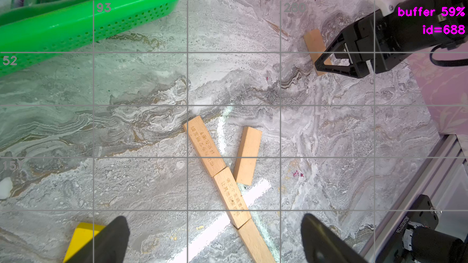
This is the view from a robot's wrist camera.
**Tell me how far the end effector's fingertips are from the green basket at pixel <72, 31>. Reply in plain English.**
Measured at the fingertips, my distance to the green basket at pixel <72, 31> is 152 mm.

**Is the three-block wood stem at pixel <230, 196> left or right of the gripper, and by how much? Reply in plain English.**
Seen from the wrist camera, the three-block wood stem at pixel <230, 196> is offset from the fingertips by 21 mm to the right.

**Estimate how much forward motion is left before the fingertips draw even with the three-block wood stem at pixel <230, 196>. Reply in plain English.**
The remaining forward travel before the fingers are even with the three-block wood stem at pixel <230, 196> is 109 mm.

